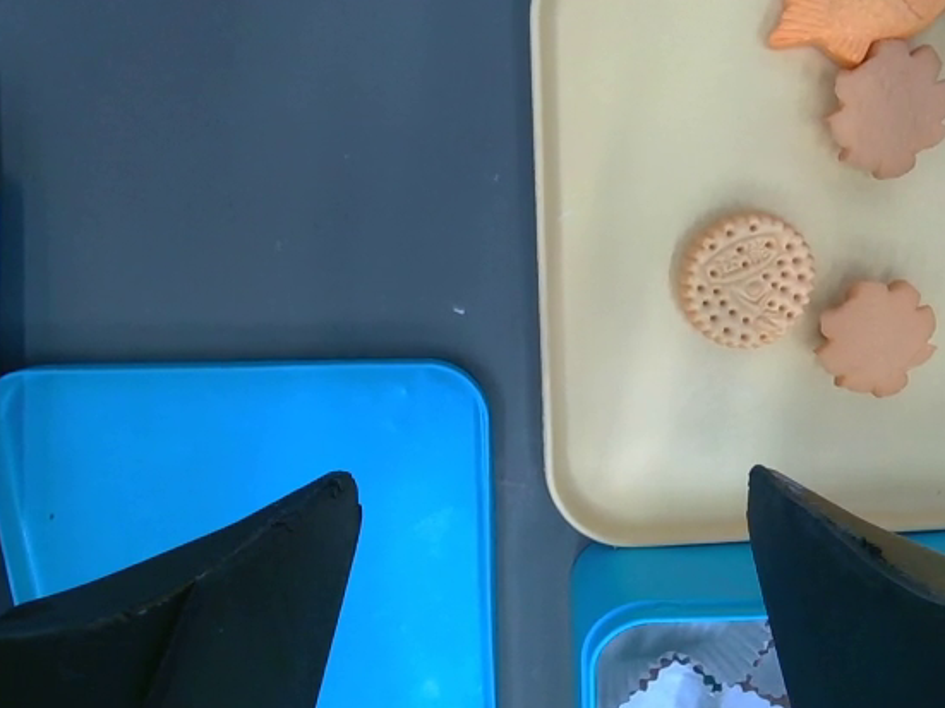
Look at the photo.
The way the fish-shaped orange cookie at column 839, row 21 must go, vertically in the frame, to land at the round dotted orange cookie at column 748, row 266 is down.
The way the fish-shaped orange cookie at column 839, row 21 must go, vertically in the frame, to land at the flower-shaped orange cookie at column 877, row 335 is down.
